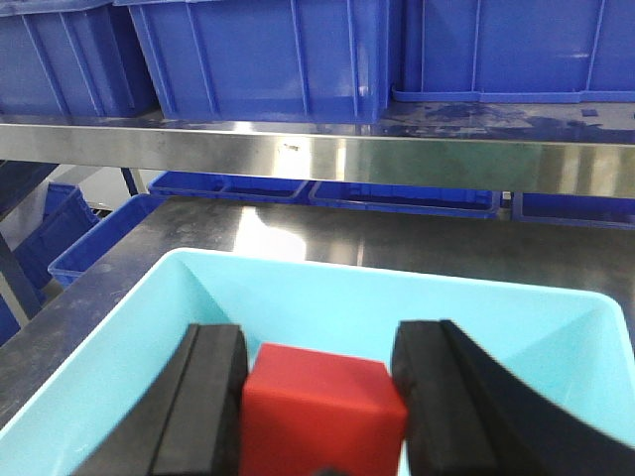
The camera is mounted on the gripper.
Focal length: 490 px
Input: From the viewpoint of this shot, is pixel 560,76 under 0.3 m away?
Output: no
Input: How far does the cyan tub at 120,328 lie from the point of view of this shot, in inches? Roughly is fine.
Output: ~13 in
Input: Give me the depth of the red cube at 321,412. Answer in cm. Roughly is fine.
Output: ~10 cm
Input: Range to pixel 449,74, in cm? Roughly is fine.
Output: ~65 cm
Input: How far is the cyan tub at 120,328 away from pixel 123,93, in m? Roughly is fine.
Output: ~0.46 m
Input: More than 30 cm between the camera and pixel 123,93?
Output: yes
